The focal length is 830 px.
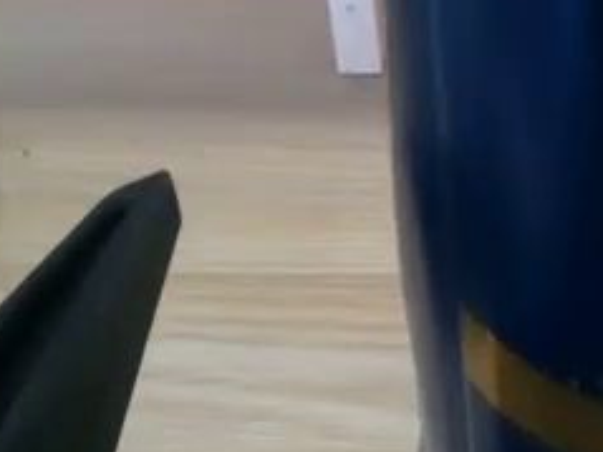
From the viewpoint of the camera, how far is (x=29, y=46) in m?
0.36

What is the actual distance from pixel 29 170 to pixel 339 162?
10.4cm

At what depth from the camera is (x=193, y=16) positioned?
36.2 centimetres

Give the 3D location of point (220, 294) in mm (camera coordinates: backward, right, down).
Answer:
(-218, -19, 18)

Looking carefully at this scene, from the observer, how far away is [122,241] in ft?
0.35

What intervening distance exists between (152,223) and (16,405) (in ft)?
0.11

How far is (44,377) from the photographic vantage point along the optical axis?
8.7cm

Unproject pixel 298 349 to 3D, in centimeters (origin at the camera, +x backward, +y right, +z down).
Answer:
(-19.6, 0.0, 2.9)

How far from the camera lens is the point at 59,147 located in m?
0.29

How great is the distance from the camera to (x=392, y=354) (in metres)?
0.19

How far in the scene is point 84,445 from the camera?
93 mm

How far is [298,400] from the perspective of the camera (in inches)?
7.25

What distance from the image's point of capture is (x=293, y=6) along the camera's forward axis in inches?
13.98

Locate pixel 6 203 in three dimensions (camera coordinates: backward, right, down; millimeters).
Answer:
(-275, -89, -7)

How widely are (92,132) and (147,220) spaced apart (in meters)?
0.19

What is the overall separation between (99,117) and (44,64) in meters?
0.06
